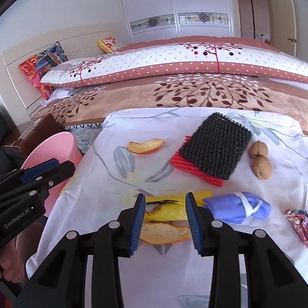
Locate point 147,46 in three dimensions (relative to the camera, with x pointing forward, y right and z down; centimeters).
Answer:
(108.9, -8.4, -100.7)

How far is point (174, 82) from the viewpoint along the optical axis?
0.44m

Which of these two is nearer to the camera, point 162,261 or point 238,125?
point 162,261

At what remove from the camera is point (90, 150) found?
30.5cm

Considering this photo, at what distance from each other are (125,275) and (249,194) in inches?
7.15

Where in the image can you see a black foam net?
[217,152]

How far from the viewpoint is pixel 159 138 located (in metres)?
0.29

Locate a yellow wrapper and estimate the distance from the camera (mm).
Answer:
(165, 210), 162 mm

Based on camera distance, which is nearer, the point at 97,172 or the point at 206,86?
the point at 97,172

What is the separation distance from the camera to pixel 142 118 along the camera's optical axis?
0.34 m

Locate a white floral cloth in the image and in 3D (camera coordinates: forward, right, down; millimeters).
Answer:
(100,178), at (247, -95, 42)

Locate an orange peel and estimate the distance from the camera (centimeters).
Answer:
[145,146], 26.2 centimeters

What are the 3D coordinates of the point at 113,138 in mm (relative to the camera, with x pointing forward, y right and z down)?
(318, -91, -34)

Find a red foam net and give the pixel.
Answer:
(183, 163)

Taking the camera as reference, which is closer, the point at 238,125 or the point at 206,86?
the point at 238,125

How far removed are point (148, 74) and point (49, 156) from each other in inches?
18.13

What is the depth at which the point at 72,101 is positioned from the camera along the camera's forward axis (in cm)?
58.3

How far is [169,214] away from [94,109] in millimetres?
439

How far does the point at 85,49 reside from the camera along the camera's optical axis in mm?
1075

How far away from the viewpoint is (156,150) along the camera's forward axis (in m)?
0.26

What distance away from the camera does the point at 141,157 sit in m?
0.26

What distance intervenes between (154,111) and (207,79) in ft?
0.83

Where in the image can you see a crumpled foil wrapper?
(307,225)
